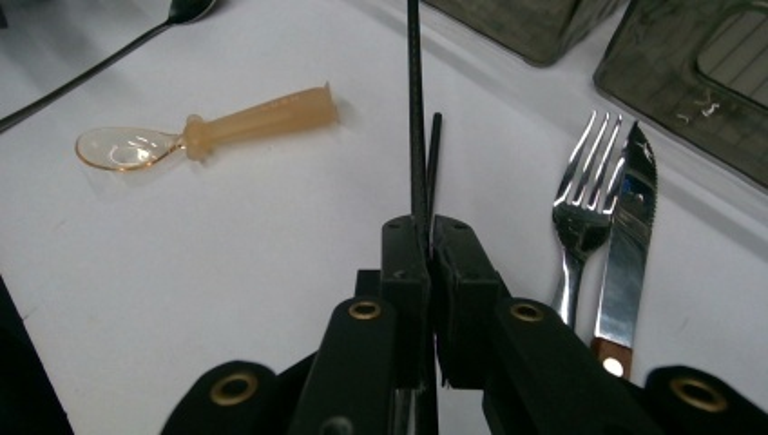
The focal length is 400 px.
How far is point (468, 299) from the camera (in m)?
0.07
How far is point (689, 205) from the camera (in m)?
0.17
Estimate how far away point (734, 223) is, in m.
0.16
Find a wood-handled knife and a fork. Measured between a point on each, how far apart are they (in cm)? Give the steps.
Wood-handled knife: at (633, 212), depth ≈ 16.4 cm
Fork: at (582, 209), depth ≈ 16.8 cm
Offset across the image ≈ 1.9 cm
Depth offset = 16.8 - 16.4 = 0.4 cm
Total distance = sqrt(offset across the image^2 + depth offset^2) = sqrt(1.9^2 + 0.4^2) = 1.9 cm
